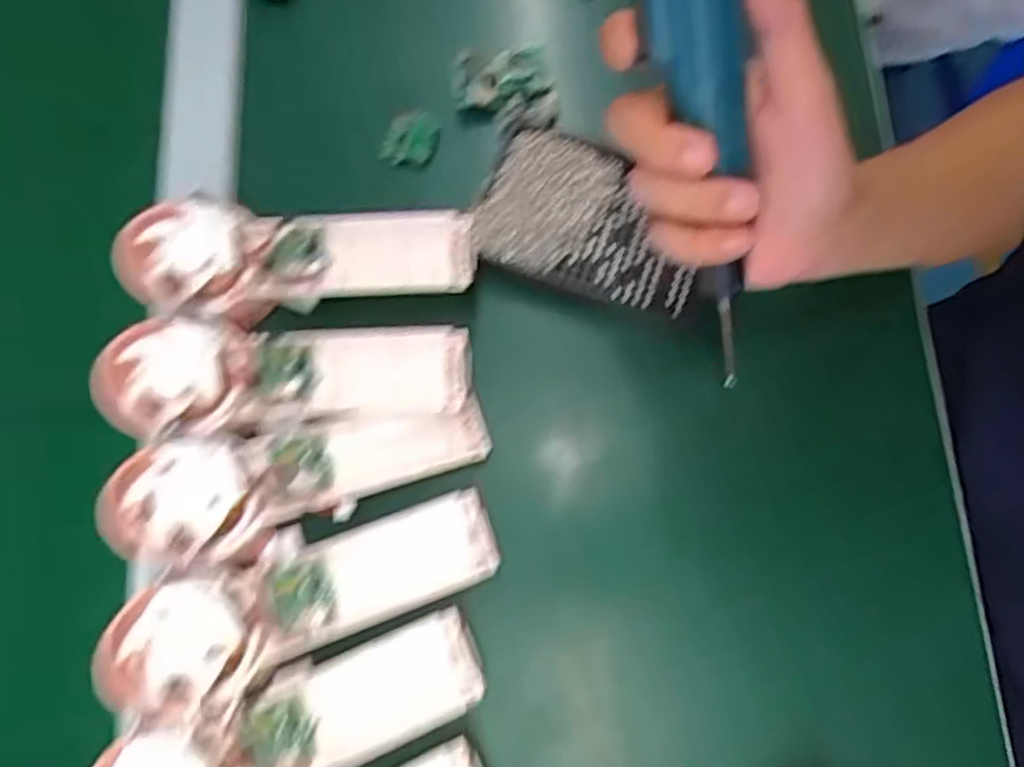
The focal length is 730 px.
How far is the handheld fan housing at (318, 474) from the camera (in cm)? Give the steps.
Edges: (96, 506), (486, 457)
Real span ≈ 19.7 cm
Span in pixels = √((486 − 96)² + (506 − 457)²) = 393 px
Distance from the camera = focal length × real span / span in pixels = 730 × 19.7 / 393 = 36.6 cm
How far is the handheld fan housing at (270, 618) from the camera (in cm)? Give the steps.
Edges: (93, 682), (489, 522)
Real span ≈ 20.6 cm
Span in pixels = √((489 − 93)² + (682 − 522)²) = 427 px
Distance from the camera = focal length × real span / span in pixels = 730 × 20.6 / 427 = 35.2 cm
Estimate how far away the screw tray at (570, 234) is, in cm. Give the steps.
Edges: (477, 201), (697, 283)
Real span ≈ 13.4 cm
Span in pixels = √((697 − 477)² + (283 − 201)²) = 235 px
Distance from the camera = focal length × real span / span in pixels = 730 × 13.4 / 235 = 41.6 cm
